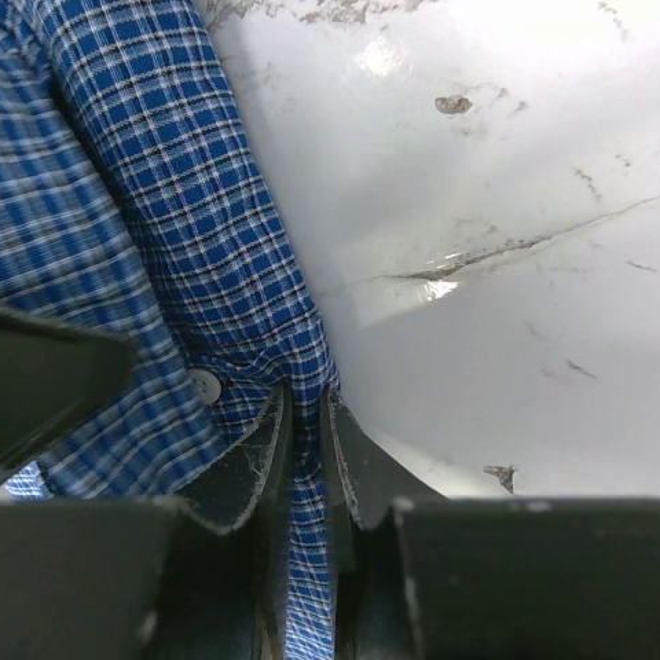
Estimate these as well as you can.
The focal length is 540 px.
**Question:** how far is the white button off the gripper centerline, left or right? No need to be exact. Say it as you would aloud.
**Answer:** left by twenty-eight millimetres

**Question:** What is the lateral distance, with direction, from the gripper tips to the cloth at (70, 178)? No need to be exact. Say it as you would aloud.
**Answer:** left by fifty-seven millimetres

**Question:** Is the cloth still farther away than 50 millimetres along the line the tool tip is pointing? Answer yes or no.
**Answer:** no

**Question:** Along the approach axis only, how far from the fingertips to the white button? No need to be exact. Say it as you would aloud.
**Answer:** seven millimetres

